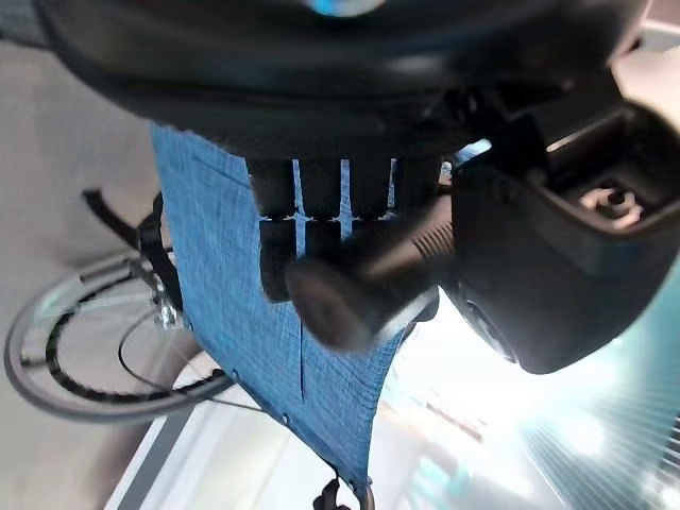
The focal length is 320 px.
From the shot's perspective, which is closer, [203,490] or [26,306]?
[26,306]

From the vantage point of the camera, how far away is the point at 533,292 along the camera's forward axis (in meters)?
0.067

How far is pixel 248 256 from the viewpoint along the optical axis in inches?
14.70

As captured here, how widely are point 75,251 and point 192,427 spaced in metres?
0.808

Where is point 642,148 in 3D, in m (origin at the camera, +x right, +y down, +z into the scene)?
(0.046, -0.019, 0.052)

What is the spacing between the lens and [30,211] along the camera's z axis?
0.596 metres

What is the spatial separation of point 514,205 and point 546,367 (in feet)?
0.136

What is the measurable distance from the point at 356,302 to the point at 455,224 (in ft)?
0.109

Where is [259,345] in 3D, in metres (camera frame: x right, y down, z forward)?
(-0.129, 0.111, 0.436)

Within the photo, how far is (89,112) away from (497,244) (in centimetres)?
81.5

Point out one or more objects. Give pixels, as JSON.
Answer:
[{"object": "black grip", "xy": [351, 292]}]

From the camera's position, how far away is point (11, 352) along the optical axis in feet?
1.884

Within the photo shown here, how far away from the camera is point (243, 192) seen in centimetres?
33.7

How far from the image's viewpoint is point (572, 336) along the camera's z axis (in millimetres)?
65

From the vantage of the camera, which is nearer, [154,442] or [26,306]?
[26,306]

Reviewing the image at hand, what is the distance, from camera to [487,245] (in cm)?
7.5

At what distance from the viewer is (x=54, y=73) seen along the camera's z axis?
0.548 m

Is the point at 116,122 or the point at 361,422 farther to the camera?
the point at 116,122
